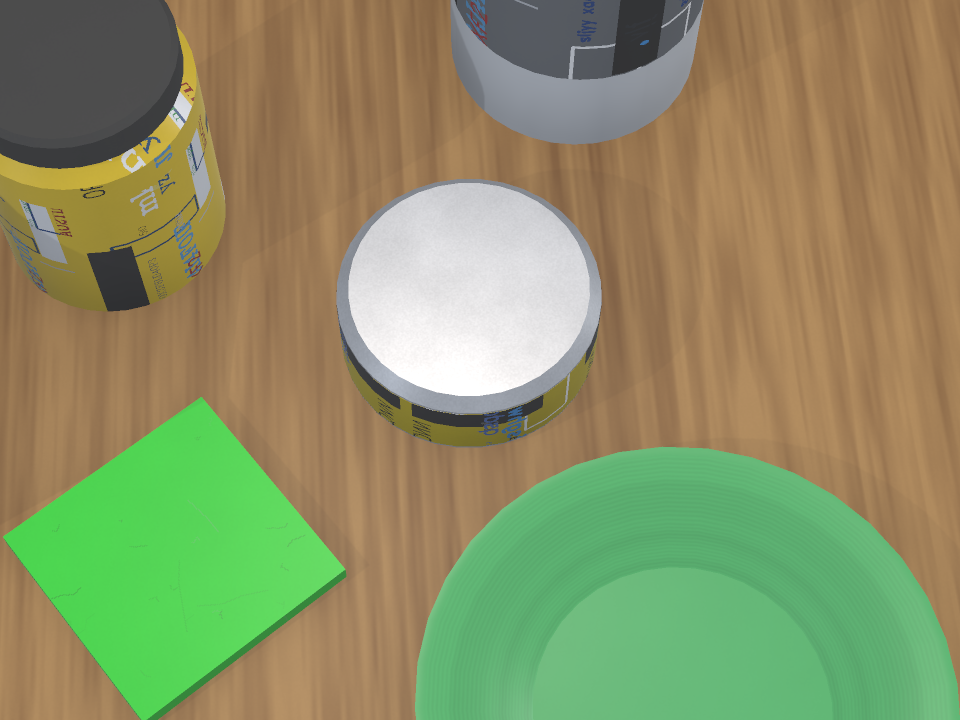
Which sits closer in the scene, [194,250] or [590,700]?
[590,700]

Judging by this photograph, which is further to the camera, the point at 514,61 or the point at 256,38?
the point at 256,38

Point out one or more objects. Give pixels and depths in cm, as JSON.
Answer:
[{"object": "tile", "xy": [174, 560], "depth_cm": 60.0}]

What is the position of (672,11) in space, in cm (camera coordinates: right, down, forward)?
(6.3, -11.3, 62.3)

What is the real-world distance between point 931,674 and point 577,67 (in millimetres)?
225

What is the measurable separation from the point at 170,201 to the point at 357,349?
0.074 metres

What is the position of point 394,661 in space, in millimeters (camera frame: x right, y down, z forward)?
(-26, 93, 593)

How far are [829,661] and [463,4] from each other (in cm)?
24.6

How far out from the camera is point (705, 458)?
604mm

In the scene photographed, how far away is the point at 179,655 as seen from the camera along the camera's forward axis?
1.923 feet

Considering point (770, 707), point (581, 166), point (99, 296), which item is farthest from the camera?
point (581, 166)

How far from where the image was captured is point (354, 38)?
2.280 ft

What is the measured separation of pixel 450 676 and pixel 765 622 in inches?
3.94

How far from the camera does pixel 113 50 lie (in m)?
0.567

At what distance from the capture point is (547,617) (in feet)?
1.945

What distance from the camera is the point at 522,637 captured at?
1.930 ft

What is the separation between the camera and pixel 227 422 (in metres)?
0.628

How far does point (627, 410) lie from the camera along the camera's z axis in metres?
0.630
